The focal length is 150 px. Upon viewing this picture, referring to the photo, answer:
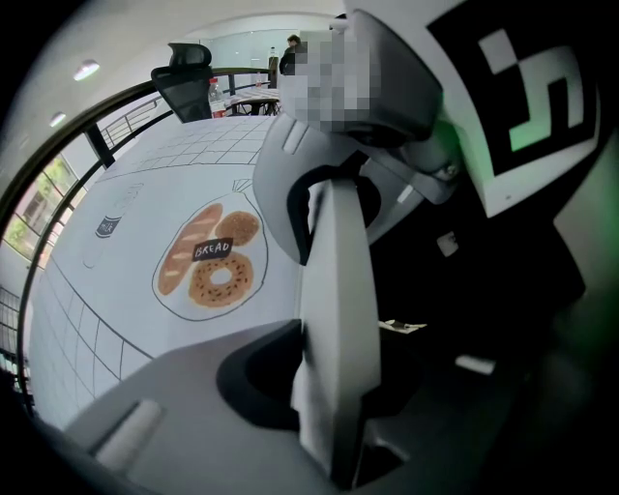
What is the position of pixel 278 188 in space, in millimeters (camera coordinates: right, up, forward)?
(-17, 30, 70)

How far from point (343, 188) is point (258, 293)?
0.113m

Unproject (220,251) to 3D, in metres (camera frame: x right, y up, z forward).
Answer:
(-0.096, -0.005, 0.139)

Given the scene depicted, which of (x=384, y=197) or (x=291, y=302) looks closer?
(x=384, y=197)

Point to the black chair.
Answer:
[184, 85]

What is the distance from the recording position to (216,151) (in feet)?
0.795

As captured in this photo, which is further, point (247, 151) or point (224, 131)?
point (224, 131)

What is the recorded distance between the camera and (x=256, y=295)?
0.407ft

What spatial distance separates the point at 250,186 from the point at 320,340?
0.210m

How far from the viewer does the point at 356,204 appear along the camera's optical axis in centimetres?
9.2

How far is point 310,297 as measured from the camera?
10.4cm

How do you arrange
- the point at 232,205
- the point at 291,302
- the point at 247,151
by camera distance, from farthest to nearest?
the point at 247,151
the point at 232,205
the point at 291,302

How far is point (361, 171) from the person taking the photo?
6.8 cm

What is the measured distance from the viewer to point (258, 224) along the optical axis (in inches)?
6.39

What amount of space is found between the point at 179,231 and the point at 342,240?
19.0cm

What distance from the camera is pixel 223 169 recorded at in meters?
0.210

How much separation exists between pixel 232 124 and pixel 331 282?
0.541 meters

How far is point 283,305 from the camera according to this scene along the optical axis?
12.4 cm
